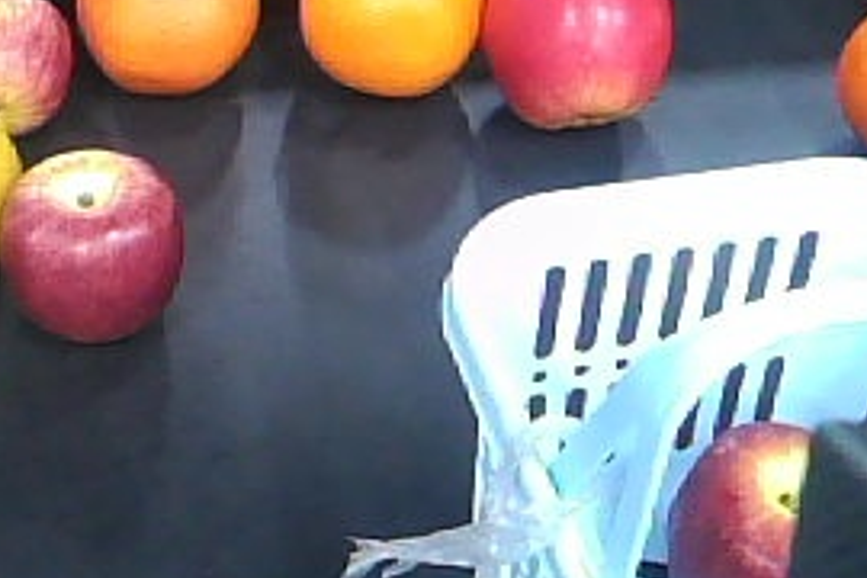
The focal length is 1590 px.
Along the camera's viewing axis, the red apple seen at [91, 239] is sixty-four centimetres out.
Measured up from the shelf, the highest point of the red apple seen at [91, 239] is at seven centimetres.
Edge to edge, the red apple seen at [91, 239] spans seven centimetres.
